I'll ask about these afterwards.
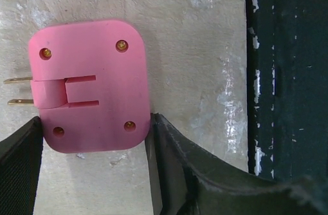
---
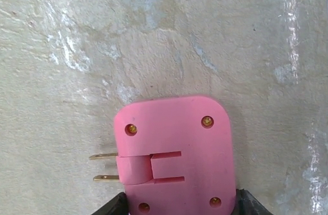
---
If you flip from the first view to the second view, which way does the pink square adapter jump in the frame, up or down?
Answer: Down.
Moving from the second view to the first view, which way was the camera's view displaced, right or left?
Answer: Right.
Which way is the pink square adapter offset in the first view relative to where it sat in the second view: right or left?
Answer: Left.
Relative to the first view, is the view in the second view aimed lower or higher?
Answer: Higher.
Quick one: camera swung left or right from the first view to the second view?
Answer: Left.
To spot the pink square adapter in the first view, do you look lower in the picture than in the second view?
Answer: No.
